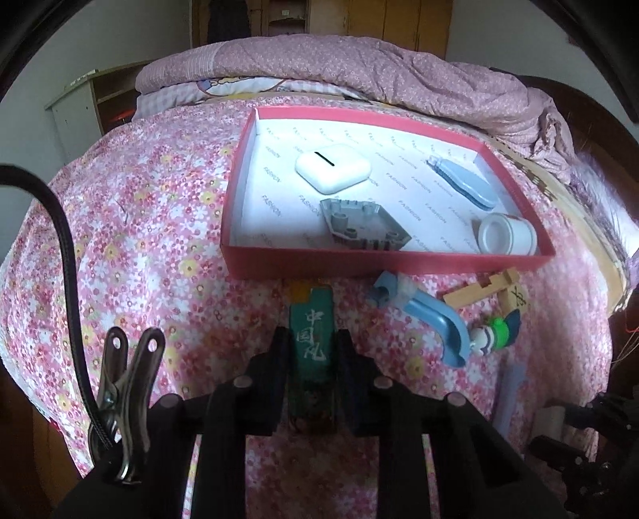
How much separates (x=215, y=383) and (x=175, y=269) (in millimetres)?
76

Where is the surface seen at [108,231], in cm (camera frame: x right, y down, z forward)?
(-14.6, -3.0, 13.2)

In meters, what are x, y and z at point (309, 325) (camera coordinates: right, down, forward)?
(0.000, 0.026, 0.118)

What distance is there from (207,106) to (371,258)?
474mm

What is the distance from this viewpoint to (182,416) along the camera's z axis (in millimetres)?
64

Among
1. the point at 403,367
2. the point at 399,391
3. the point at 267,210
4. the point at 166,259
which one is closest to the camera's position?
the point at 399,391

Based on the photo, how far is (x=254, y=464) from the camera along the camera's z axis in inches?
3.58

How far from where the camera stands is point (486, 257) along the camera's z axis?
128 mm

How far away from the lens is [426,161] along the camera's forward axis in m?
0.226

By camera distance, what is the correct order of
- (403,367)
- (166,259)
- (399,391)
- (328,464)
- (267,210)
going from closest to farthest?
(399,391)
(328,464)
(403,367)
(166,259)
(267,210)

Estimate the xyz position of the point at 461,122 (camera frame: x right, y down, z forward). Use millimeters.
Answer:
(483, -476, 555)

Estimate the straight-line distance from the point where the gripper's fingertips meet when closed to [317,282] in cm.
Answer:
3.1

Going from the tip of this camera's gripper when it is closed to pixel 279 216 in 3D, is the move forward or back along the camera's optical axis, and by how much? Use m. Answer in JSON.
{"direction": "forward", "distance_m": 0.033}

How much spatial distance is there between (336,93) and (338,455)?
0.787m

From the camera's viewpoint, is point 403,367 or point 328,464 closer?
point 328,464

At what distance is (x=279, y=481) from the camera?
0.087 meters

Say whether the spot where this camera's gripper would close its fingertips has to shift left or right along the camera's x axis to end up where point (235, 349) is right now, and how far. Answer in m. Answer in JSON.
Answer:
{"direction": "left", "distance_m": 0.039}

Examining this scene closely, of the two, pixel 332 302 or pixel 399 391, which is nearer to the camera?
pixel 399 391

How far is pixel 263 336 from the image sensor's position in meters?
0.126

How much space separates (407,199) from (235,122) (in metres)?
0.264

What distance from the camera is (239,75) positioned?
0.513m

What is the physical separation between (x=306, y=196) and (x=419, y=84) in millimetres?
690

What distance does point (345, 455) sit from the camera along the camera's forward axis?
0.315ft

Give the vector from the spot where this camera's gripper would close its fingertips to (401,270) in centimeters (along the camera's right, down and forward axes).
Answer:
(5.6, -3.6, 0.9)

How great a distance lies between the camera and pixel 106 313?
0.113 meters

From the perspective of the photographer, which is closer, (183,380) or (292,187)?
(183,380)

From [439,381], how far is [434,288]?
2.41 inches
